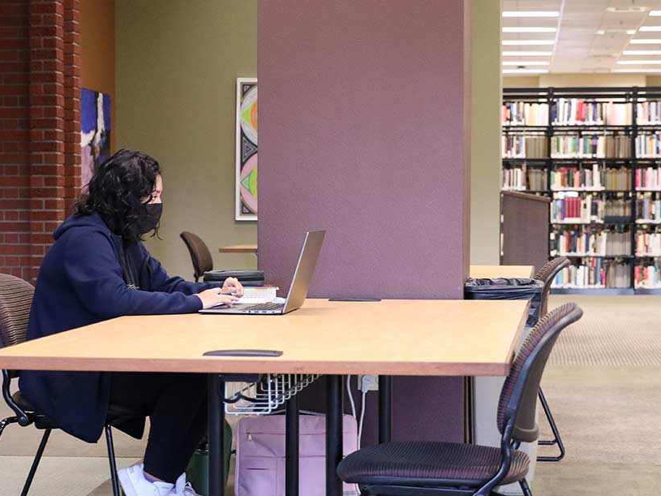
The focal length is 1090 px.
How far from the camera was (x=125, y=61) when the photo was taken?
865 centimetres

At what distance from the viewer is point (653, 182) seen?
1255 cm

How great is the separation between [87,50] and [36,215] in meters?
1.45

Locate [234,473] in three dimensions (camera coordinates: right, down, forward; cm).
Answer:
(-34, 81, 389)

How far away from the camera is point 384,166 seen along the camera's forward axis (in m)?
3.87

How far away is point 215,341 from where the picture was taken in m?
2.53

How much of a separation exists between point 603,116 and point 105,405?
10459mm

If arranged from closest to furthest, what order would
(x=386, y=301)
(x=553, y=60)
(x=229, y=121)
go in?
(x=386, y=301)
(x=229, y=121)
(x=553, y=60)

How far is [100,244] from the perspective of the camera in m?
3.21

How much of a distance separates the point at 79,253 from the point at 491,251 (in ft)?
18.6

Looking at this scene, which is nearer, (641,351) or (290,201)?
(290,201)

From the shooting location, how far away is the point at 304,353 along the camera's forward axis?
229 centimetres

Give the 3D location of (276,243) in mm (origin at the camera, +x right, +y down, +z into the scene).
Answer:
(-192, -17, 3928)

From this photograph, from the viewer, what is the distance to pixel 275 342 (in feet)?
8.19

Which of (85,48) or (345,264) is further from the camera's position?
(85,48)

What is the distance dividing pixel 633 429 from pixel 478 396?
1463 millimetres

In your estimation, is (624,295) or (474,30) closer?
(474,30)

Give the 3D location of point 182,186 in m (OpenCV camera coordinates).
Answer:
(-1.17, -0.49, 8.69)

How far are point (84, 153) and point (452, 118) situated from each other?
458 centimetres

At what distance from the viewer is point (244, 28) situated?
28.2 ft

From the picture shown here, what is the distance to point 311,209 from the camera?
12.8 ft

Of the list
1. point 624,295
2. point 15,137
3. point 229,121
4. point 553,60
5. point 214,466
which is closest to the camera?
point 214,466

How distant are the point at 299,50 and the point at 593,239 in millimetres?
9399
